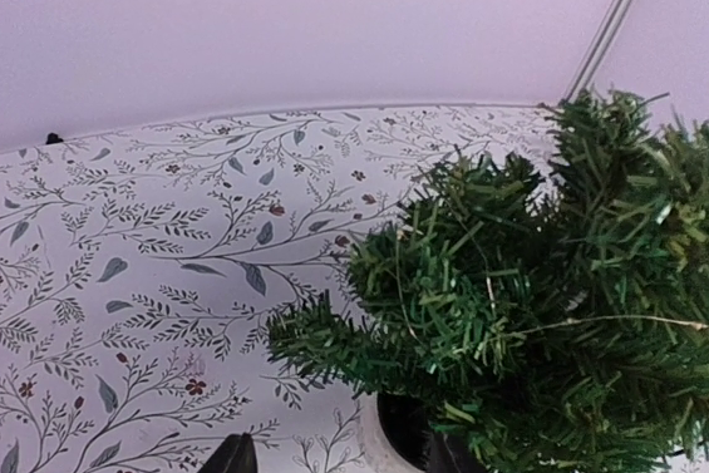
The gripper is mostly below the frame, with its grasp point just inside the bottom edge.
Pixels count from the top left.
how far r the fingers from the foliage
About 105 mm.
